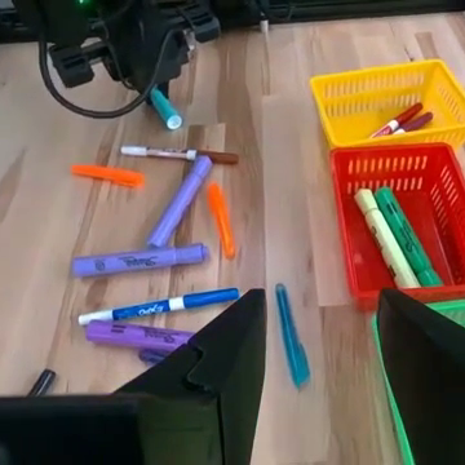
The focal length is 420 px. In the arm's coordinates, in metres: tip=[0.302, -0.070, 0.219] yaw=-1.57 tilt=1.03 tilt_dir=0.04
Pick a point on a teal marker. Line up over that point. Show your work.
Teal marker: pixel (171, 118)
Spot straight below the gripper: (321, 463)
Offset right in the picture ~ -0.160 m
Offset up in the picture ~ 0.355 m
Picture right, in the arm's axes = (cos(yaw), sin(yaw)) = (cos(-1.57), sin(-1.57)) = (0.001, -1.000)
Picture up, in the arm's axes = (-sin(yaw), cos(yaw)) = (1.000, 0.001)
Move = offset right * picture right + offset up * picture up = -0.160 * (0.001, -1.000) + 0.355 * (1.000, 0.001) = (0.355, 0.160) m
New position = tip + move = (0.302, -0.070) + (0.355, 0.160) = (0.657, 0.090) m
Length of the move = sqrt(0.355**2 + 0.160**2) = 0.389 m
Lined up before moving (within 0.02 m)? 0.389 >= 0.02, so no
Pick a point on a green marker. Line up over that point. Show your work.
Green marker: pixel (421, 257)
Spot straight below the gripper: (321, 463)
Offset right in the picture ~ 0.093 m
Offset up in the picture ~ 0.154 m
Picture right, in the arm's axes = (cos(yaw), sin(yaw)) = (cos(-1.57), sin(-1.57)) = (0.001, -1.000)
Picture up, in the arm's axes = (-sin(yaw), cos(yaw)) = (1.000, 0.001)
Move = offset right * picture right + offset up * picture up = 0.093 * (0.001, -1.000) + 0.154 * (1.000, 0.001) = (0.154, -0.093) m
New position = tip + move = (0.302, -0.070) + (0.154, -0.093) = (0.456, -0.163) m
Length of the move = sqrt(0.154**2 + (-0.093)**2) = 0.180 m
Lined up before moving (within 0.02 m)? 0.180 >= 0.02, so no
